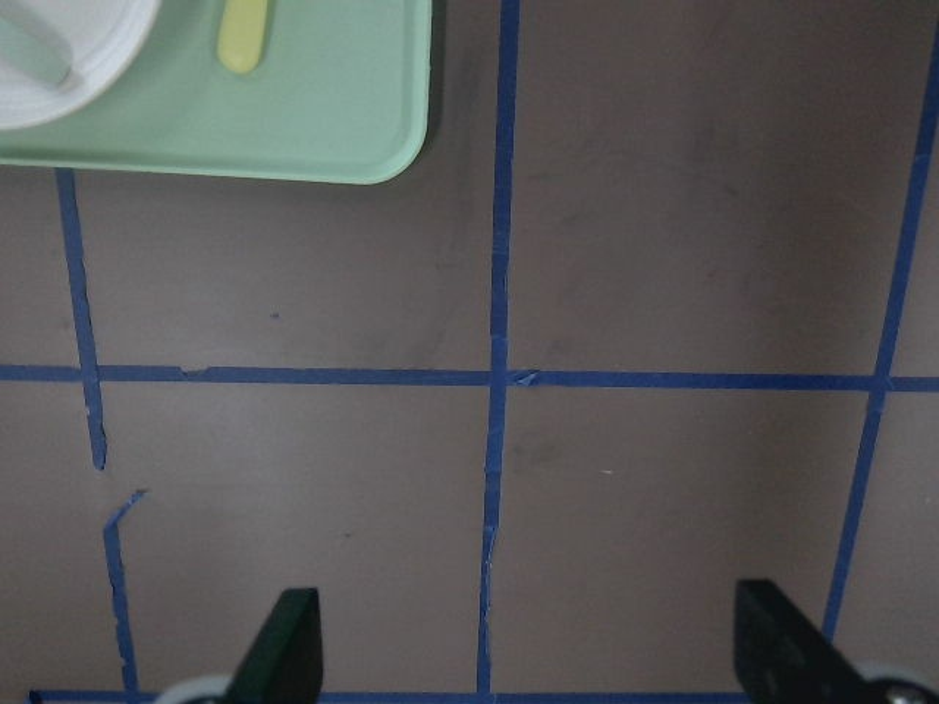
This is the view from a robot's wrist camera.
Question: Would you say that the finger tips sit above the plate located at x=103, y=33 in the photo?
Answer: No.

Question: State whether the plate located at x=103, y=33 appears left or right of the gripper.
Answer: Left.

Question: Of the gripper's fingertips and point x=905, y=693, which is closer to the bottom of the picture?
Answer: Point x=905, y=693.

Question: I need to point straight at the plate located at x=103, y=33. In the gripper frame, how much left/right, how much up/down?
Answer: 20.3 cm left and 20.2 cm up.

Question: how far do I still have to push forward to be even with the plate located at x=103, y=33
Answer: 20.6 cm.

